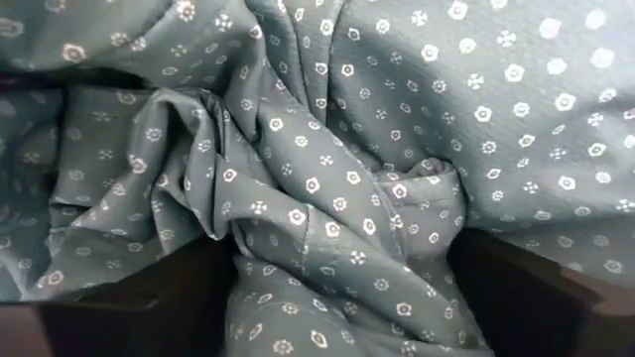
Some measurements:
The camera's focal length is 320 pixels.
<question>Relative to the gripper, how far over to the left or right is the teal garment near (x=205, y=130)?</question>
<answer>3.9 centimetres to the left, roughly.</answer>
